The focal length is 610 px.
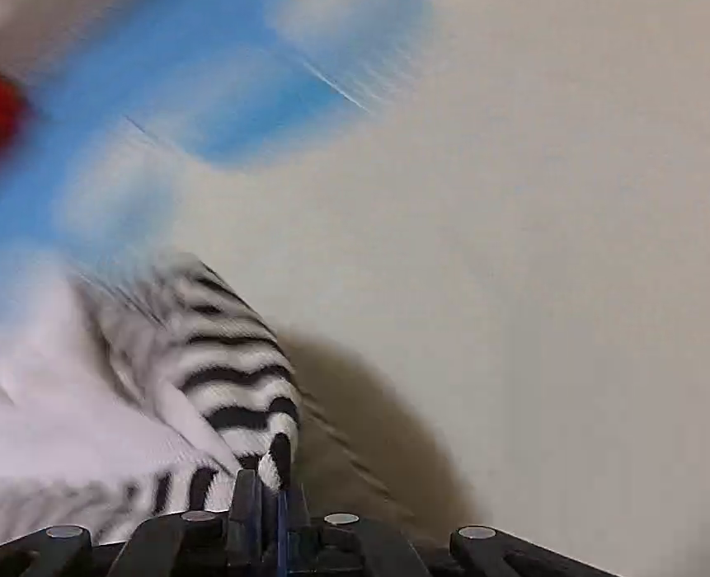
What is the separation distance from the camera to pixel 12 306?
22.86 inches

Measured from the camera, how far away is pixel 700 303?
10.27 inches

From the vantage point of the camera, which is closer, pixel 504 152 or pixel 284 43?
pixel 504 152

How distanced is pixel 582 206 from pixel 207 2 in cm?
76.3

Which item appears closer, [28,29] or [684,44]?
[684,44]

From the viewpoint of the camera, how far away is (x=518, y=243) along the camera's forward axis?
33.1 cm

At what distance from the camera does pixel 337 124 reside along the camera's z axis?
0.484 meters

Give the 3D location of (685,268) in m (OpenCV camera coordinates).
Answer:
(0.164, -0.013, 0.275)

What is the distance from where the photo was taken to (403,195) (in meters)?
0.398

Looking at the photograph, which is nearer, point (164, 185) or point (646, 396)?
point (646, 396)

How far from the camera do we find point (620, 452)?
23.9 centimetres

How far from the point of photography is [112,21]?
112.7 cm

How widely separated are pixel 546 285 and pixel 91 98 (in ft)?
2.627

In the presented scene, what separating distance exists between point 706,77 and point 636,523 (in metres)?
0.282

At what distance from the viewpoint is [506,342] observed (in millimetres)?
298

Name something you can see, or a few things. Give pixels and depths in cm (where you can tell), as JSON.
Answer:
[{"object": "black-and-white striped garment", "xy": [219, 368]}, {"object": "bed sheet", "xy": [608, 204], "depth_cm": 31.8}]

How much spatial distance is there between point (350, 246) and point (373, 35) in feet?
0.874

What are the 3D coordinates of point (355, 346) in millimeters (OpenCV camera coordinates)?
(1, 32, 339)
